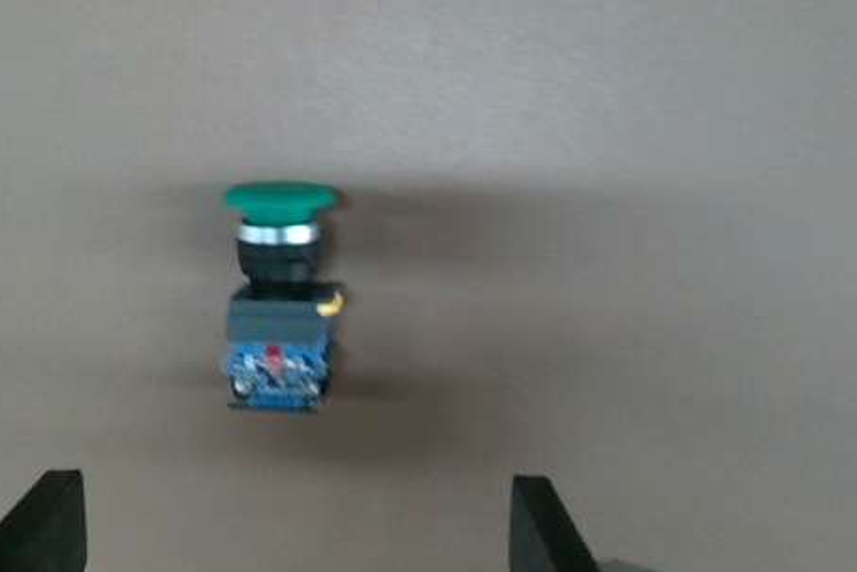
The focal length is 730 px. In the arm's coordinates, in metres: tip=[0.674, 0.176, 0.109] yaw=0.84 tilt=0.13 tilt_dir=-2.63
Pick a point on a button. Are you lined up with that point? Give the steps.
Button: pixel (277, 305)
Where the gripper would land: (358, 362)
Error right in the picture ≈ -0.025 m
Error up in the picture ≈ 0.028 m
Picture right, in the arm's axes = (cos(yaw), sin(yaw)) = (cos(0.84), sin(0.84)) = (0.667, 0.745)
Picture up, in the arm's axes = (-sin(yaw), cos(yaw)) = (-0.745, 0.667)
Move = error right × picture right + error up × picture up = -0.025 × (0.667, 0.745) + 0.028 × (-0.745, 0.667) = (-0.038, 0.000) m
Goal = tip + move = (0.674, 0.176) + (-0.038, 0.000) = (0.636, 0.176) m
Distance to move = √((-0.038)² + 0.000²) = 0.038 m
Lined up (within 0.02 m)? 0.038 ≥ 0.02, so no
